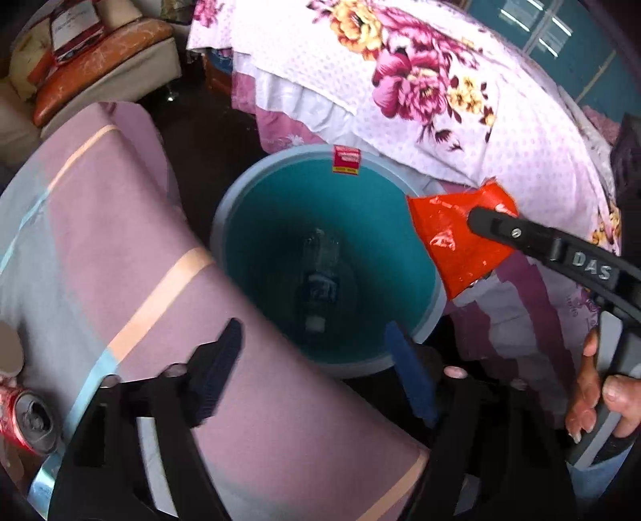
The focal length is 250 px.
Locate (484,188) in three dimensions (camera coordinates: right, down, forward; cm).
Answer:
(12.1, -5.2, 13.9)

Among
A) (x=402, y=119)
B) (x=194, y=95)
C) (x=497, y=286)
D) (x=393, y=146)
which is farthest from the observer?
(x=194, y=95)

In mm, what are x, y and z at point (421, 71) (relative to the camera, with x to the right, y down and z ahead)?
(130, -230, 211)

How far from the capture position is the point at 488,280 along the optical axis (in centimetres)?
31.8

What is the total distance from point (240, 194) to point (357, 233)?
0.208m

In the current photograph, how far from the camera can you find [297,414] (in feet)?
0.417

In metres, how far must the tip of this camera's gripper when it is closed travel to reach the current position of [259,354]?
0.038

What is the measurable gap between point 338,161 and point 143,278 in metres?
0.232

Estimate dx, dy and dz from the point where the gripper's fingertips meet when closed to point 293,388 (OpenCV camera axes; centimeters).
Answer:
(-1.2, 4.1, 0.1)

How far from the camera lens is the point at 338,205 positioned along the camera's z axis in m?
0.342

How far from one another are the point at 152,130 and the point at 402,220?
462mm

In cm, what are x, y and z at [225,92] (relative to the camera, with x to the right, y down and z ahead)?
(-28.3, -54.0, 62.0)

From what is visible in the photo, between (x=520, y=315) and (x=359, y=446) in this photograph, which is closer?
(x=359, y=446)

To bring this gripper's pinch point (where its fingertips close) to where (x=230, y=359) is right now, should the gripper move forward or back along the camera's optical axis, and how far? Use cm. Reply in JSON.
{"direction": "back", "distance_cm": 4.3}

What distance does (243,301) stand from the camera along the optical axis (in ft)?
0.478

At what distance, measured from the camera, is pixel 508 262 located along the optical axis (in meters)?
0.281

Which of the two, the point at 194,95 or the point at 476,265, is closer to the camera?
the point at 476,265

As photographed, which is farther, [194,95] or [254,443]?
[194,95]

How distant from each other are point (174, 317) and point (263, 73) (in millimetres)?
435

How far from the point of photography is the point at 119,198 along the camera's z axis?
14.9 cm

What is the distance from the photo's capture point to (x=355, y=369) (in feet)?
0.627

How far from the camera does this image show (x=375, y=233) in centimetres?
35.7

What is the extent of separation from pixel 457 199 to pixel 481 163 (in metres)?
0.135

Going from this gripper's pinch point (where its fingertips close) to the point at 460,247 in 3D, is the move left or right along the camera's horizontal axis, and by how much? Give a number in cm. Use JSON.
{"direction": "right", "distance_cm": 10.3}

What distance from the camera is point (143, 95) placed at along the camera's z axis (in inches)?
25.62

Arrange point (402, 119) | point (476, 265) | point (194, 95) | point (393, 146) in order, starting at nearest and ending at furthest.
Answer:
point (476, 265)
point (402, 119)
point (393, 146)
point (194, 95)

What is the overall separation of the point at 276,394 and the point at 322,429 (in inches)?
1.46
